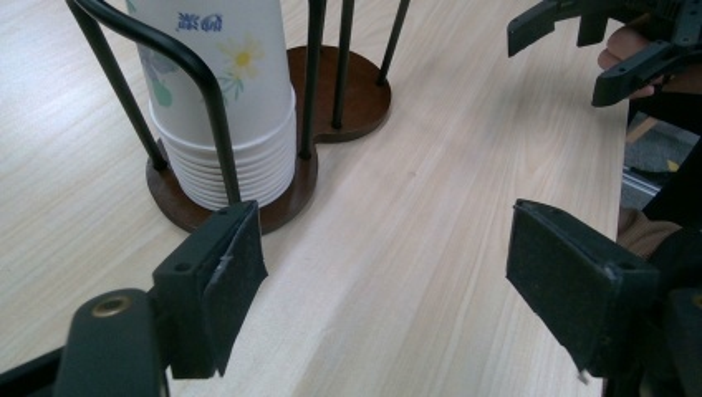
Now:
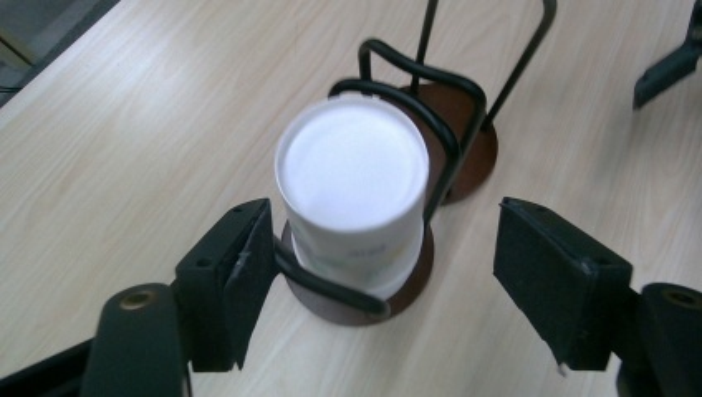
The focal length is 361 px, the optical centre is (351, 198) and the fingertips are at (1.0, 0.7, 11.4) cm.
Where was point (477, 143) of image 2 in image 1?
[372, 93]
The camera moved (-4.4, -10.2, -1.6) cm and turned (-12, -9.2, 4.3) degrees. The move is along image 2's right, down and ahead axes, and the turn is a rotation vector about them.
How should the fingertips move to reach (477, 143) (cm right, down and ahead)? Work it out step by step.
Match in image 1: (372, 93)
Lens distortion: small
Without the rotation = (372, 93) rotated by (12, 9.2, -4.3) degrees = (424, -3)
Parallax in y = -3 - 143 = -146 px
Pixels from centre = -3 - 198 = -201 px
Depth = (focal length * move down - pixels from centre * move ahead) / parallax = (361 * (-10.2) - (-201) * (-1.6)) / (-146) = (-3682.2 - 321.6) / (-146) = -4003.8 / (-146) = 27.4 cm
Right of the camera = (x - centre x) * depth / focal length = (477 - 351) * 27.4 / 361 = 9.6 cm
Down from the camera = (y - centre y) * depth / focal length = (143 - 198) * 27.4 / 361 = -4.2 cm
From the fingertips = (right, down, depth) - fingertips = (9.6, -4.2, 27.4) - (1.0, 0.7, 11.4) = (8.6, -4.9, 16.0) cm
Between the fingers? no
